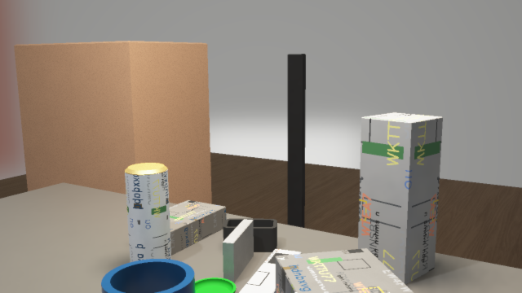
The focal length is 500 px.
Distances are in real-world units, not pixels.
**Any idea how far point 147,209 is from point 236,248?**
4.7 inches

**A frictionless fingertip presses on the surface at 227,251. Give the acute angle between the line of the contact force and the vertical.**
90°

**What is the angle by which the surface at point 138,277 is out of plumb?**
0°

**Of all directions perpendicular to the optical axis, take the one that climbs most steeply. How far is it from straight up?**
10°

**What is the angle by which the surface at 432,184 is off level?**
90°

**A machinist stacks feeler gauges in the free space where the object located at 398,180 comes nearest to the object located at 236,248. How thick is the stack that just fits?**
5.5 inches

